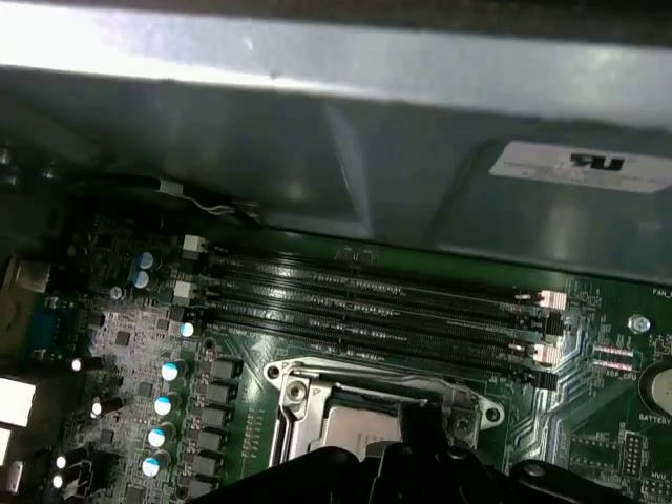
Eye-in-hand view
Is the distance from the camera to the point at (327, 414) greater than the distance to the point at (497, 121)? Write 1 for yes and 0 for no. 1
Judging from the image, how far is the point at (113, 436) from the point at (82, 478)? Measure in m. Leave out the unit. 0.019
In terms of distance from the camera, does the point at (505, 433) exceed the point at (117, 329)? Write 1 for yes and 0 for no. 0
